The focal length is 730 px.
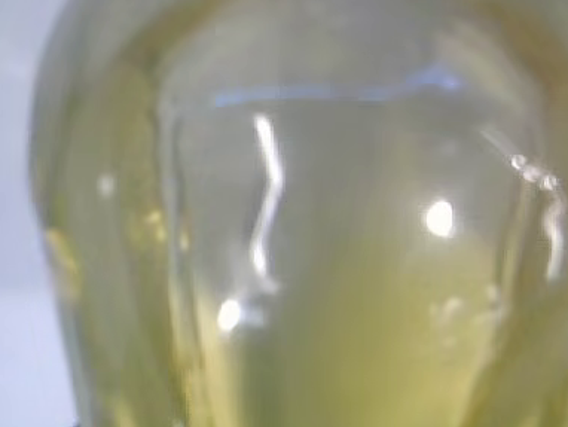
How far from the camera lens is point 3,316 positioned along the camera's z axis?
17.4cm

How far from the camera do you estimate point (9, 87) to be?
157 mm

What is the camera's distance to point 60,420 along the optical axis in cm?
18.0

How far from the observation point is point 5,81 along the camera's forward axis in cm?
15.7

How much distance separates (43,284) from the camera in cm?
17.1
